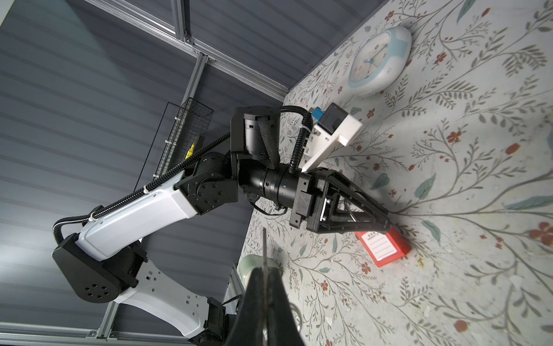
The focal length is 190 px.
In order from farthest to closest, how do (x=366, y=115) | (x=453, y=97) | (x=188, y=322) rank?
1. (x=188, y=322)
2. (x=366, y=115)
3. (x=453, y=97)

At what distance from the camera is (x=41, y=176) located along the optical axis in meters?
0.61

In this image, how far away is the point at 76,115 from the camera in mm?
648

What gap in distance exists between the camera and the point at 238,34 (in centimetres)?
66.6

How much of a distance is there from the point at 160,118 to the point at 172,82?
142 mm

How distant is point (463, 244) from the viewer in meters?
0.18

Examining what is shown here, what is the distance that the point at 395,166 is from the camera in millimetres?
268

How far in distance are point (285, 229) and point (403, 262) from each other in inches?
11.86

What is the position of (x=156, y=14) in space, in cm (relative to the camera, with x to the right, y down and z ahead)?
(-39.6, -51.9, 69.4)

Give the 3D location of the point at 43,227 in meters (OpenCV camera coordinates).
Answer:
(-0.711, 0.175, 0.613)

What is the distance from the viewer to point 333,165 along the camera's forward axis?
39.5cm

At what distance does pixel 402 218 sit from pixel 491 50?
0.19m

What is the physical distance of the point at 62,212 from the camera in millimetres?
630

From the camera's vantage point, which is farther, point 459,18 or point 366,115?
point 366,115

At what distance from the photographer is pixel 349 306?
26.8 centimetres

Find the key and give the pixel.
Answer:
[264,245]

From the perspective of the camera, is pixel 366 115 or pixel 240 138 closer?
pixel 240 138

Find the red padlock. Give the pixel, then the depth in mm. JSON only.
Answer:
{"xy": [384, 246], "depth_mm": 229}

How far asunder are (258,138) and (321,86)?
39.1 centimetres
